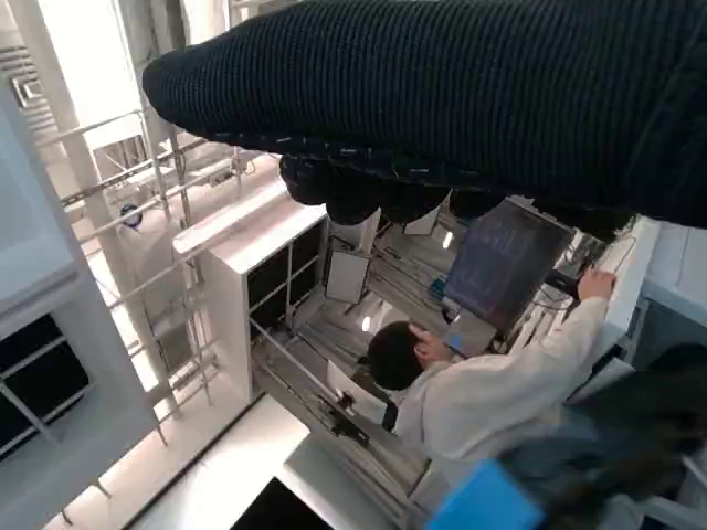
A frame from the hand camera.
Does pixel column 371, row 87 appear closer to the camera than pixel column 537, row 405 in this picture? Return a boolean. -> true
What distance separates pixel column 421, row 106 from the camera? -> Pixel column 421, row 106 sits about 0.064 m away.
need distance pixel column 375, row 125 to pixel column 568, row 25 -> My estimate is 0.028 m.
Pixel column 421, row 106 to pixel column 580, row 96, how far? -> That's roughly 0.021 m.
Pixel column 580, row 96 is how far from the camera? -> I'd estimate 0.055 m.
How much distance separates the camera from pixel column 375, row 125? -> 0.069 m from the camera.
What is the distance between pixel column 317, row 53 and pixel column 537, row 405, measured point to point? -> Somewhere around 1.031 m.
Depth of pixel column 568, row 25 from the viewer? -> Approximately 0.054 m.
